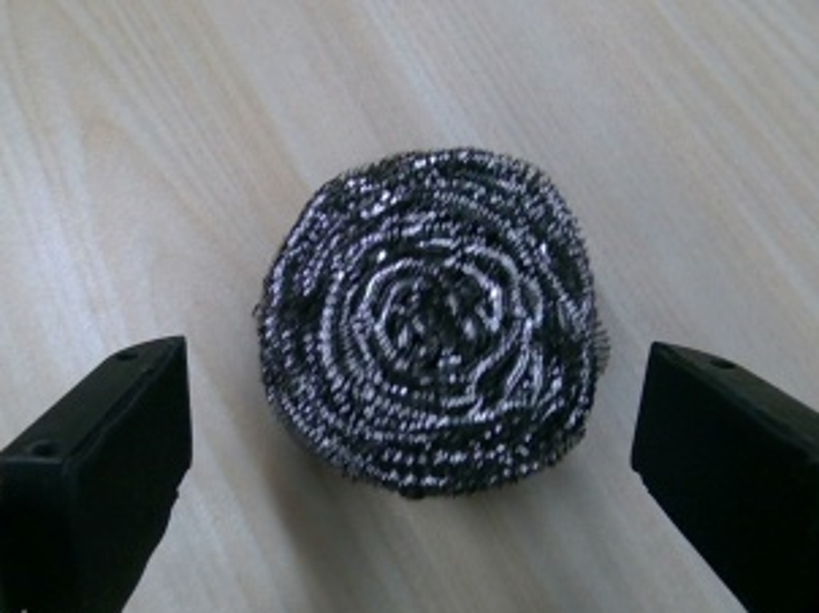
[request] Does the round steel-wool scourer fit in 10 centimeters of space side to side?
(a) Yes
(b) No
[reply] (a)
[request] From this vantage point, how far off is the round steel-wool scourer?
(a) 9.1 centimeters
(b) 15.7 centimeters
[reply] (a)
